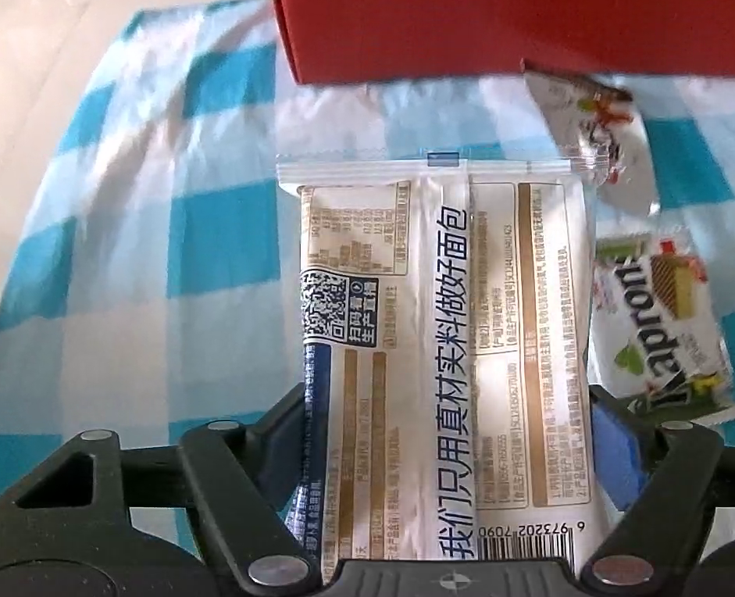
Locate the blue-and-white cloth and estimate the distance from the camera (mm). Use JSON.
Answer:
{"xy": [144, 219], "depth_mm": 277}

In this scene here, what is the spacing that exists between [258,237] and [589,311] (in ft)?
0.545

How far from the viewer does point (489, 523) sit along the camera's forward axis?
128 mm

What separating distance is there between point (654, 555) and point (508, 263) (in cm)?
9.6

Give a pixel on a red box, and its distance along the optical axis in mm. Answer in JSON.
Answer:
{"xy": [534, 25], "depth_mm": 259}

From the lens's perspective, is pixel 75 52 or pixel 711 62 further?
pixel 75 52

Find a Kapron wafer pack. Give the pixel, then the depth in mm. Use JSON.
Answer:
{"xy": [667, 327], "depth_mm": 201}

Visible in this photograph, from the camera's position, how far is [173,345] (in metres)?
0.246

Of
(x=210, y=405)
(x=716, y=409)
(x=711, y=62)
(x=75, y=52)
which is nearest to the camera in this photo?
(x=716, y=409)

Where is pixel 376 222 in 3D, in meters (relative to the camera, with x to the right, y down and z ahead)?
(0.002, -0.020, 0.151)

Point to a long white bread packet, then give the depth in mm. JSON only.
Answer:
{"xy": [443, 327], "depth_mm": 142}

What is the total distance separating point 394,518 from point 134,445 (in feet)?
0.481

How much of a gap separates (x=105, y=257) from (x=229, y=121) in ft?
0.320

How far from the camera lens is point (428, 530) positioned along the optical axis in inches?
4.97

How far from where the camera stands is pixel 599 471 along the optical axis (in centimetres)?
12.2

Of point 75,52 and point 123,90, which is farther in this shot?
point 75,52

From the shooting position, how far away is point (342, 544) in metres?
0.124

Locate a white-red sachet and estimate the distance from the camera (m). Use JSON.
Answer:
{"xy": [604, 134], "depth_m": 0.247}

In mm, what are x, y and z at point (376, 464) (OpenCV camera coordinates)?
(1, 38, 132)

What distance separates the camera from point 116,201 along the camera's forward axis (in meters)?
0.284

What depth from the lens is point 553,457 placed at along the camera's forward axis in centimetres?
13.1

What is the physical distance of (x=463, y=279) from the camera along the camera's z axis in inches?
5.73
